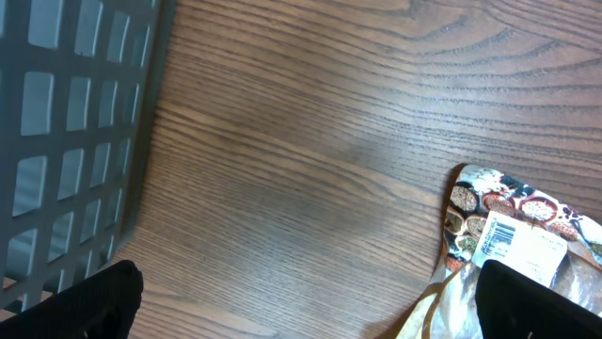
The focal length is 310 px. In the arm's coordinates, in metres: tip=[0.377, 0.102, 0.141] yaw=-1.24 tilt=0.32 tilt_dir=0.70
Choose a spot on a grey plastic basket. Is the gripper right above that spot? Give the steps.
Grey plastic basket: at (92, 121)
Where the gripper would land: (324, 184)
Error right in the picture ≈ -0.118 m
Error up in the picture ≈ 0.048 m
Picture right, in the arm's axes = (cos(yaw), sin(yaw)) = (cos(-1.24), sin(-1.24)) = (0.325, -0.946)
Picture up, in the arm's axes = (-sin(yaw), cos(yaw)) = (0.946, 0.325)
Move = error right × picture right + error up × picture up = -0.118 × (0.325, -0.946) + 0.048 × (0.946, 0.325) = (0.007, 0.127) m
Target = tip + move = (0.377, 0.102) + (0.007, 0.127) = (0.384, 0.229) m
Distance to move = √(0.007² + 0.127²) = 0.127 m
Lined up (within 0.02 m)? 0.127 ≥ 0.02, so no
